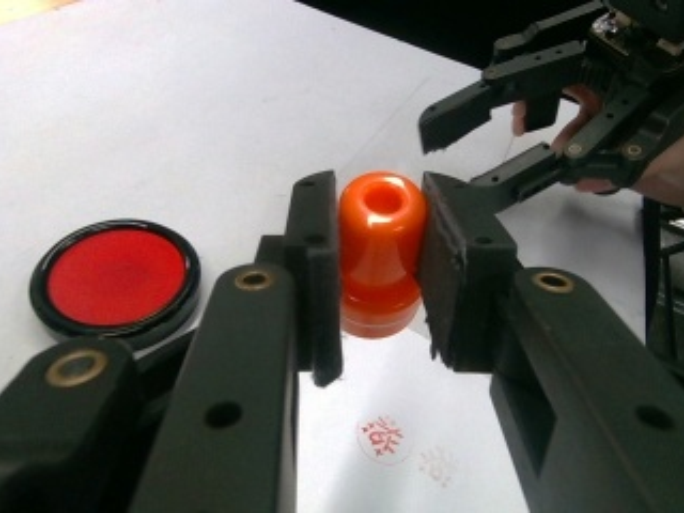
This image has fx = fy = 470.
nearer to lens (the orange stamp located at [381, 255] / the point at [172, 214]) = the orange stamp located at [381, 255]
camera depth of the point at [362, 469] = 17.7 cm
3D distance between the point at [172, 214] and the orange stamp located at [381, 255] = 17.8 cm
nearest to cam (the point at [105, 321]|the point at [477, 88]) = the point at [105, 321]
